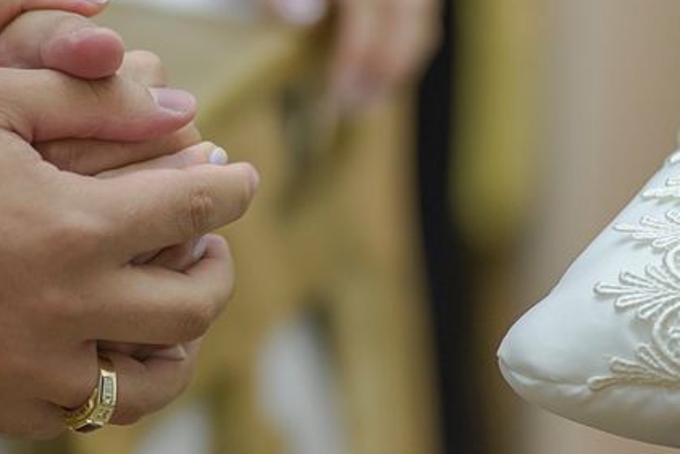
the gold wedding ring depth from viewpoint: 51 centimetres
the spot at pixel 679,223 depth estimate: 49 centimetres
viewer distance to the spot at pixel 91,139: 52 centimetres
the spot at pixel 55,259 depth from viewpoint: 49 centimetres
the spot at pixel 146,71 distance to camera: 54 centimetres
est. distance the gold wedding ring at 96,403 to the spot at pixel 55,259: 4 centimetres
